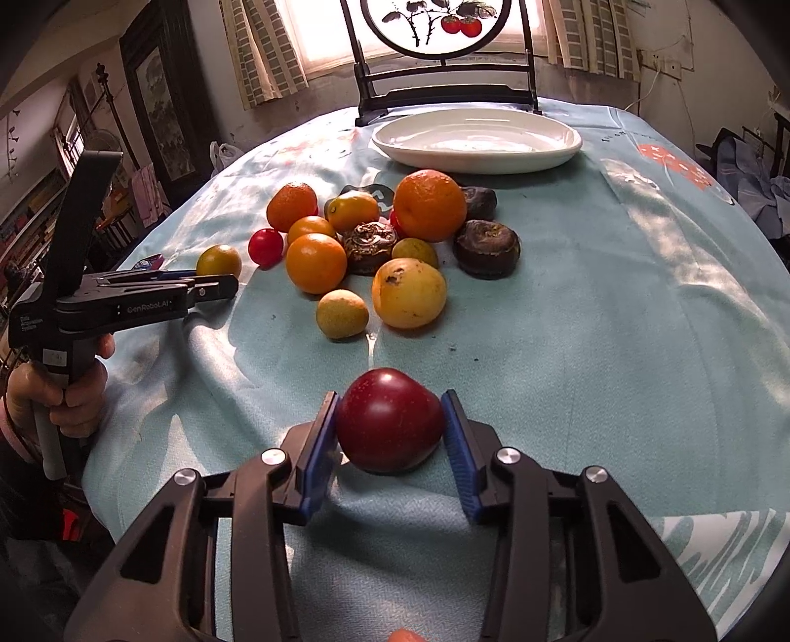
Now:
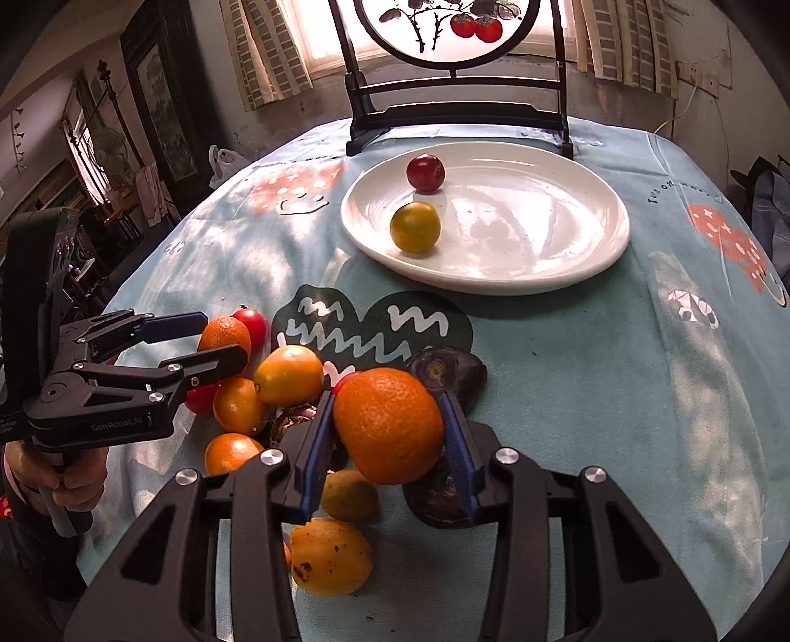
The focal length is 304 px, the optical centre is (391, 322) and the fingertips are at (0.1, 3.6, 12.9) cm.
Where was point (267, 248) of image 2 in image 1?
[305, 177]
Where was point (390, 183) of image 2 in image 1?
[403, 133]
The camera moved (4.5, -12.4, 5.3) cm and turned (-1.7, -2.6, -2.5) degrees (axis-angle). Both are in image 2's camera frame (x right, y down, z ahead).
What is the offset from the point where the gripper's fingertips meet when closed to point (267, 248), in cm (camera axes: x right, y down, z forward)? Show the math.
In image 1: (305, 177)
Lens distortion: too large to triangulate
Depth ≈ 29.8 cm
Right of the camera ≈ -13.2 cm
Down from the camera ≈ -7.8 cm
Offset = (right, down, depth) − fingertips = (-13.2, -7.8, 29.8) − (0.1, 3.6, 12.9) = (-13.3, -11.4, 16.9) cm
Between the fingers? no
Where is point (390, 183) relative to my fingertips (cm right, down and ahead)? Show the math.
In image 1: (403, 133)
Lens distortion: too large to triangulate
Depth ≈ 30.3 cm
Right of the camera ≈ -0.1 cm
Down from the camera ≈ -14.9 cm
Offset = (right, down, depth) − fingertips = (-0.1, -14.9, 30.3) − (0.1, 3.6, 12.9) = (-0.2, -18.5, 17.4) cm
Between the fingers? no
